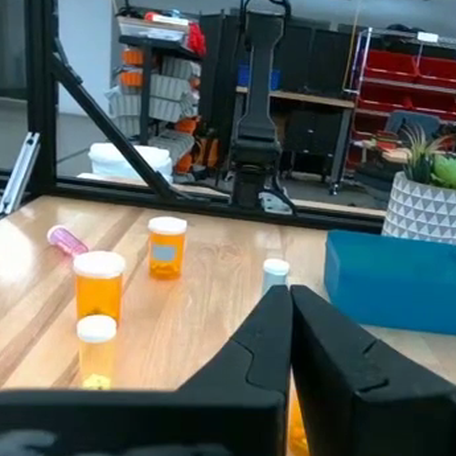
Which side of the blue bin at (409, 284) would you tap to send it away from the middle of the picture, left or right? left
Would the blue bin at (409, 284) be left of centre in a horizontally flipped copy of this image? yes
